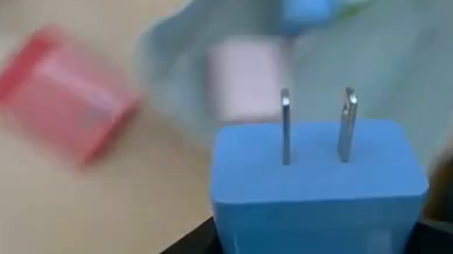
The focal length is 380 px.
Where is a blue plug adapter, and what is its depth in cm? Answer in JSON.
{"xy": [315, 223], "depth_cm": 8.0}
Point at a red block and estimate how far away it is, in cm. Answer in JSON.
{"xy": [60, 94], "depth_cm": 18.4}
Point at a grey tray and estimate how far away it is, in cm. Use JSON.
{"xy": [188, 30], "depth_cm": 22.7}
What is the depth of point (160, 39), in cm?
22.1
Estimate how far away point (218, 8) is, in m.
0.23
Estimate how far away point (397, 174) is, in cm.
8.1
